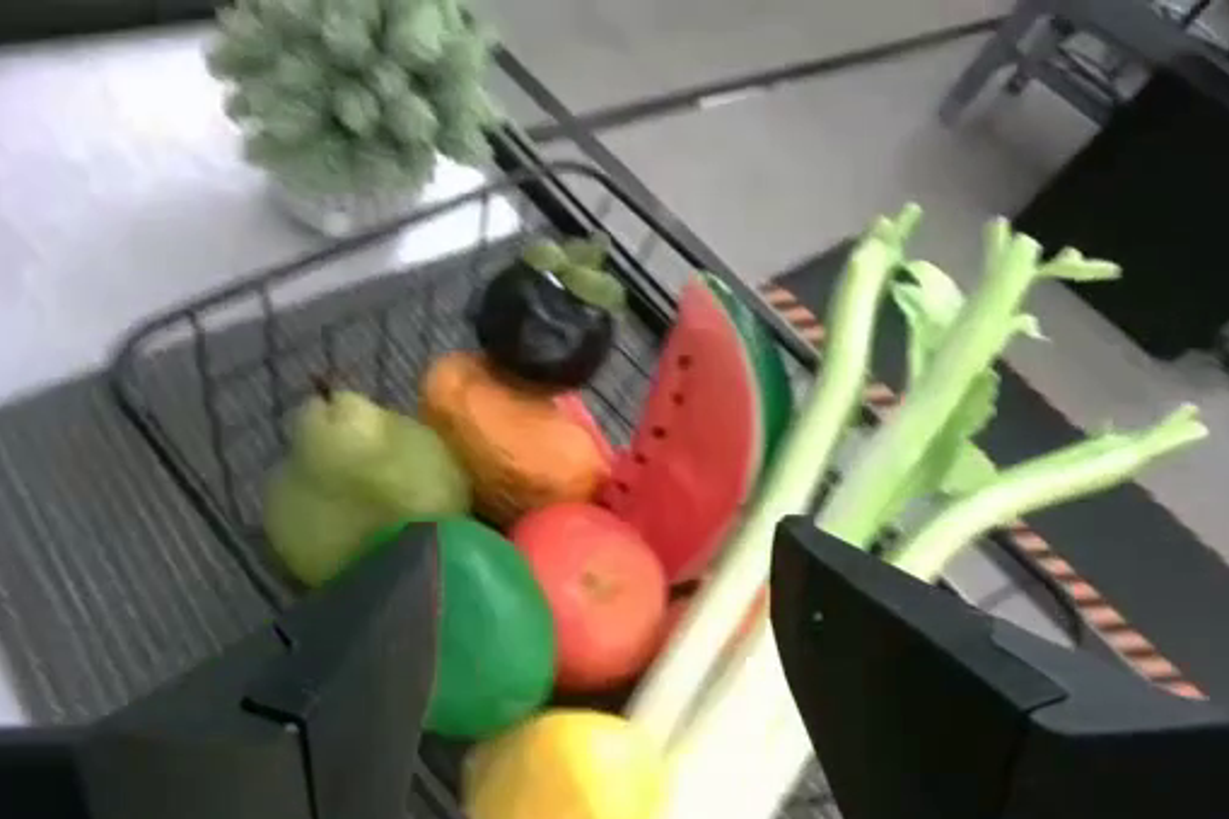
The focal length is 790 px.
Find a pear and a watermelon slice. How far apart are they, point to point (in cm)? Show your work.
Pear: at (368, 474), depth ≈ 28.3 cm
Watermelon slice: at (689, 467), depth ≈ 30.6 cm
Difference across the image ≈ 12.0 cm
Depth difference = 30.6 - 28.3 = 2.3 cm
Straight-line distance = sqrt(difference across the image^2 + depth difference^2) = sqrt(12.0^2 + 2.3^2) = 12.2 cm
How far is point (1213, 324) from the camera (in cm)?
208.0
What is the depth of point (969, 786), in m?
0.065
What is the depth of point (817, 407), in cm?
27.1
